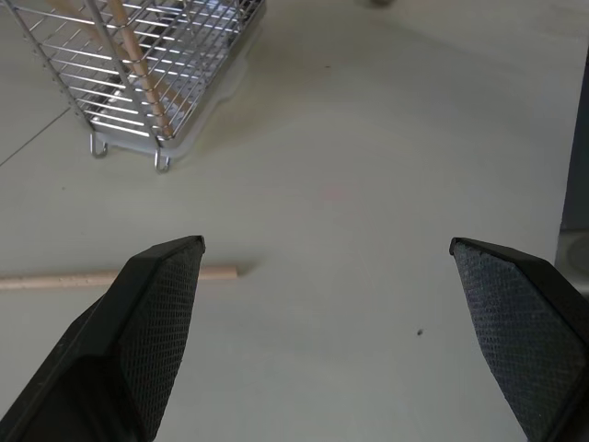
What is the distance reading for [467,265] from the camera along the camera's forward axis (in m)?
0.09

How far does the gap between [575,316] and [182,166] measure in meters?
0.26

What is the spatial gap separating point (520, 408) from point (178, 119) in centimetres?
27.3

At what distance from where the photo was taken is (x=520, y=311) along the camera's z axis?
0.07m

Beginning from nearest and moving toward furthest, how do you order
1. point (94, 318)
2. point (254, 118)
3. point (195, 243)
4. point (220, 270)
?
point (94, 318) → point (195, 243) → point (220, 270) → point (254, 118)

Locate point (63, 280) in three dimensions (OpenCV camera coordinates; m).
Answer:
(-0.147, 0.037, 0.230)

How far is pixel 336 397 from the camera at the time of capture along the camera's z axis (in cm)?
19.0

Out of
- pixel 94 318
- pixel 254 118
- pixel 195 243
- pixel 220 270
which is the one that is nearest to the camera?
pixel 94 318

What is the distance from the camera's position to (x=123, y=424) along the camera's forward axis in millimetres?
61

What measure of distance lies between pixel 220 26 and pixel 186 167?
14.1cm

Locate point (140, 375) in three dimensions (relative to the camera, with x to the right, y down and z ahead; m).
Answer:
(-0.027, 0.027, 0.063)

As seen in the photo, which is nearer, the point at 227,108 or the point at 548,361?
the point at 548,361

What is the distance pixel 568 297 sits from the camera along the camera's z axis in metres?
0.07

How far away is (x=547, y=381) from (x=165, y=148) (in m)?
0.26

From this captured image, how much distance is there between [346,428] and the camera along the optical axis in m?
0.18

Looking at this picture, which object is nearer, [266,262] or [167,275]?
[167,275]

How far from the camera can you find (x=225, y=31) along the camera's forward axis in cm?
32.0

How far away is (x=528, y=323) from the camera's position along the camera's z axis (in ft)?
0.23

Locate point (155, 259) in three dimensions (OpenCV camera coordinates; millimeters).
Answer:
(-29, 8, 75)

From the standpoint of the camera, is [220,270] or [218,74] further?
[218,74]

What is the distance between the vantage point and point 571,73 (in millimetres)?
328

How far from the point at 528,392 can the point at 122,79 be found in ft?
0.79

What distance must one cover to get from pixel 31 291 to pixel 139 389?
217 millimetres
